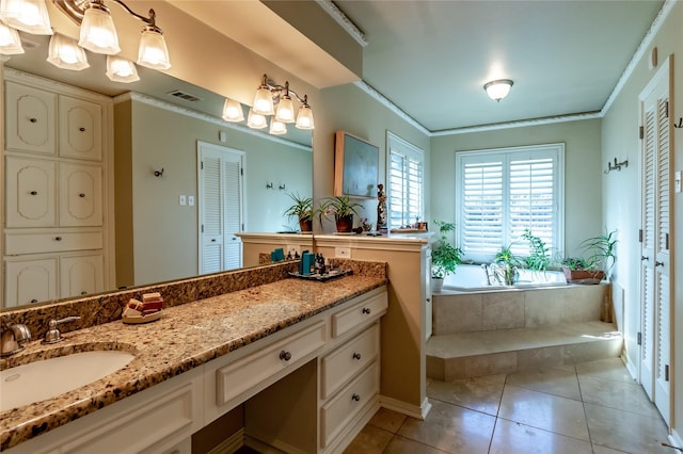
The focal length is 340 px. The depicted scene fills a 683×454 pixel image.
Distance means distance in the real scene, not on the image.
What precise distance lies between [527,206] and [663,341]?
2.81m

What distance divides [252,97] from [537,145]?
408cm

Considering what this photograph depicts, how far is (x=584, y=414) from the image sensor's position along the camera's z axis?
6.85 feet

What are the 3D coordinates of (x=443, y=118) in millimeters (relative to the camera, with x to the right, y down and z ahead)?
(1355, -1440, 4457)

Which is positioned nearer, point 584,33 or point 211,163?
point 211,163

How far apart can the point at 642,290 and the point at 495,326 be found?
1141 mm

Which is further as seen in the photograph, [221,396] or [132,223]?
[132,223]

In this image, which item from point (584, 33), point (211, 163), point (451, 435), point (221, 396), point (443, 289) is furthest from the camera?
point (443, 289)

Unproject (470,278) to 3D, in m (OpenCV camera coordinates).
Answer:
(1.46, 0.59, 3.81)

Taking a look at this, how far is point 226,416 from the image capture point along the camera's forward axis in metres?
1.71

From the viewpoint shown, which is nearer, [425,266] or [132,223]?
[132,223]

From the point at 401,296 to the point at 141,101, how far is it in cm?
165

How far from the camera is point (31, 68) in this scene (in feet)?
3.38

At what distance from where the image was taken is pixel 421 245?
1994mm

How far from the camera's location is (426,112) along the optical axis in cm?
418

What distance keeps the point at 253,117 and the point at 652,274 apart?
2.72m

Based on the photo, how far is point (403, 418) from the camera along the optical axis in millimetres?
2031

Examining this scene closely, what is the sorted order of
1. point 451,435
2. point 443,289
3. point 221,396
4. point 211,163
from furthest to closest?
point 443,289 > point 451,435 > point 211,163 > point 221,396

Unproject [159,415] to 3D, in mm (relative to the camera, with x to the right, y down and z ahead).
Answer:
(-469, 486, 865)

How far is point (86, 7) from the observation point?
1.17 m

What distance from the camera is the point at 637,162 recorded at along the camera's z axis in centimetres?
253

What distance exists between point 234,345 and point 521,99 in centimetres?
401

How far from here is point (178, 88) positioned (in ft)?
5.06
